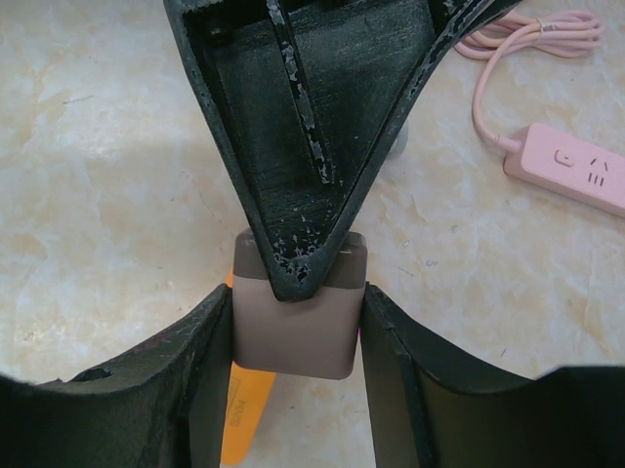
1. Could you check which is nearer to the camera, the spot at (395, 207) or the spot at (25, 228)?
A) the spot at (25, 228)
B) the spot at (395, 207)
A
2. Please tell me the depth of the spot at (89, 339) as seen from the camera.
A) 25.9 centimetres
B) 12.3 centimetres
C) 2.8 centimetres
D) 5.9 centimetres
A
3. Which sits in front relative to the camera, the spot at (515, 64) or the spot at (279, 304)?
A) the spot at (515, 64)
B) the spot at (279, 304)
B
4. Depth estimate for the spot at (431, 220), please.
A) 17.9 centimetres
B) 34.2 centimetres
B
5. How far from the camera would you say the spot at (274, 180) is?
A) 20.1 centimetres
B) 35.5 centimetres
C) 11.4 centimetres
C
6. Based on this photo, what's the distance between the spot at (274, 180) and the spot at (89, 339)?
A) 14.8 centimetres
B) 20.9 centimetres
B
